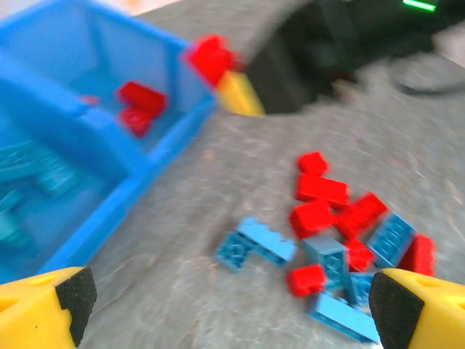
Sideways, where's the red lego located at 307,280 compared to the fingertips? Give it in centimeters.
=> Roughly 7.7 cm right.
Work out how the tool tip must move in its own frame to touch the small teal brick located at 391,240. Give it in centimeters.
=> Shift 18.9 cm right, 14.5 cm down and 20.5 cm forward.
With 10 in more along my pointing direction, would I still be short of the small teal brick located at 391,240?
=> No
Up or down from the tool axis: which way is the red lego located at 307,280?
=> To aim directly at the red lego located at 307,280, the end effector must shift, in its own frame, down.
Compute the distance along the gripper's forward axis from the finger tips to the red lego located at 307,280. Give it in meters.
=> About 0.147 m, forward only.
